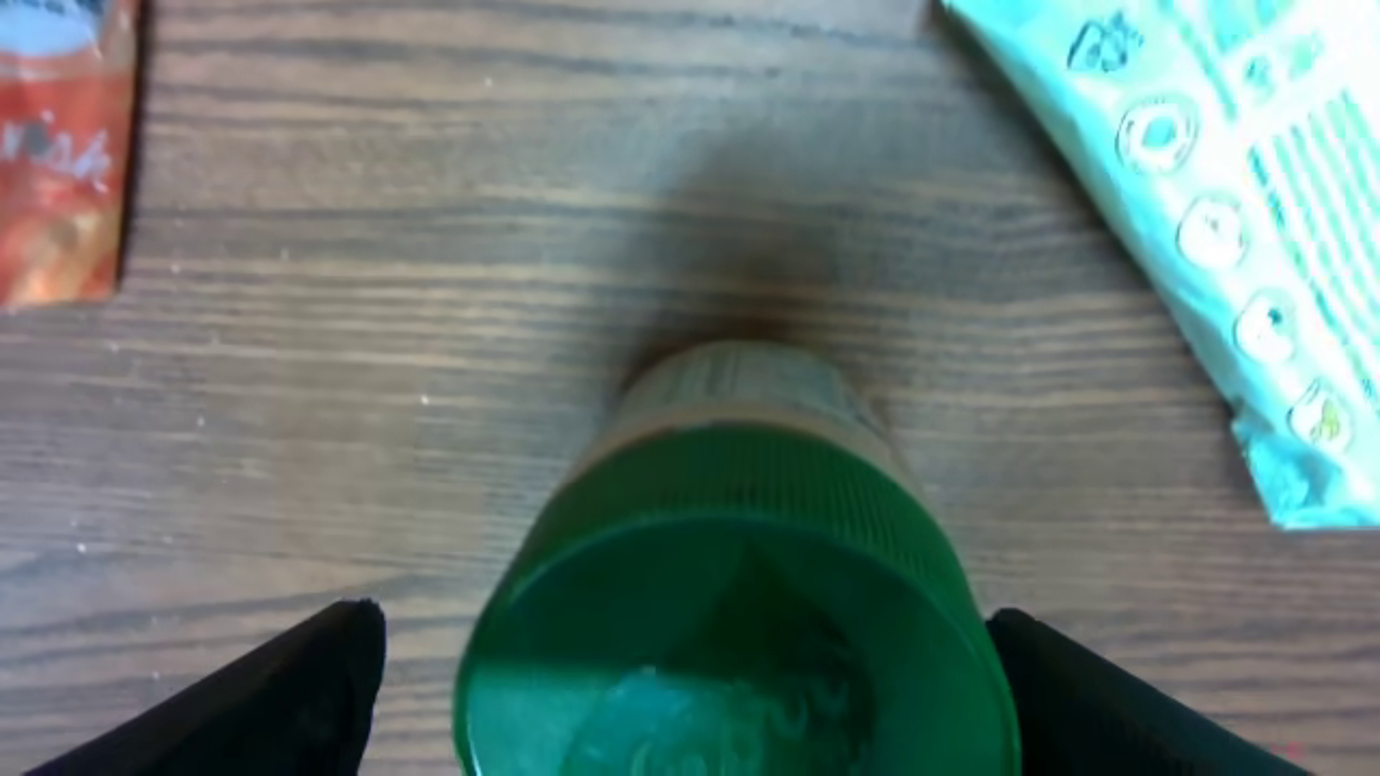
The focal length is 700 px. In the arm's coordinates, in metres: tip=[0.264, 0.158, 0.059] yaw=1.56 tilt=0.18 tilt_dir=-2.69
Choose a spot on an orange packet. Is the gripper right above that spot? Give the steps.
Orange packet: at (63, 149)
Where the gripper would land: (682, 641)
Gap right in the picture ≈ -0.130 m
Gap up in the picture ≈ 0.067 m
Picture right, in the arm's axes = (cos(yaw), sin(yaw)) = (cos(1.56), sin(1.56)) = (0.011, 1.000)
Picture up, in the arm's axes = (-sin(yaw), cos(yaw)) = (-1.000, 0.011)
Move = gap right × picture right + gap up × picture up = -0.130 × (0.011, 1.000) + 0.067 × (-1.000, 0.011) = (-0.068, -0.129) m
New position = tip + move = (0.264, 0.158) + (-0.068, -0.129) = (0.196, 0.029) m
Distance to move = √((-0.068)² + (-0.129)²) = 0.146 m
Lined up (within 0.02 m)? 0.146 ≥ 0.02, so no
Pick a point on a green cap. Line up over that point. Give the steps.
Green cap: at (734, 626)
Where the gripper would land: (682, 641)
Gap right in the picture ≈ 0.008 m
Gap up in the picture ≈ 0.016 m
Picture right, in the arm's axes = (cos(yaw), sin(yaw)) = (cos(1.56), sin(1.56)) = (0.011, 1.000)
Picture up, in the arm's axes = (-sin(yaw), cos(yaw)) = (-1.000, 0.011)
Move = gap right × picture right + gap up × picture up = 0.008 × (0.011, 1.000) + 0.016 × (-1.000, 0.011) = (-0.016, 0.008) m
New position = tip + move = (0.264, 0.158) + (-0.016, 0.008) = (0.248, 0.166) m
Distance to move = √((-0.016)² + 0.008²) = 0.018 m
Lined up before the move (within 0.02 m)? 0.018 < 0.02, so yes
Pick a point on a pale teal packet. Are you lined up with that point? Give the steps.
Pale teal packet: at (1208, 216)
Where the gripper would land: (682, 641)
Gap right in the picture ≈ 0.083 m
Gap up in the picture ≈ 0.056 m
Picture right, in the arm's axes = (cos(yaw), sin(yaw)) = (cos(1.56), sin(1.56)) = (0.011, 1.000)
Picture up, in the arm's axes = (-sin(yaw), cos(yaw)) = (-1.000, 0.011)
Move = gap right × picture right + gap up × picture up = 0.083 × (0.011, 1.000) + 0.056 × (-1.000, 0.011) = (-0.055, 0.084) m
New position = tip + move = (0.264, 0.158) + (-0.055, 0.084) = (0.209, 0.242) m
Distance to move = √((-0.055)² + 0.084²) = 0.100 m
Lined up (within 0.02 m)? 0.100 ≥ 0.02, so no
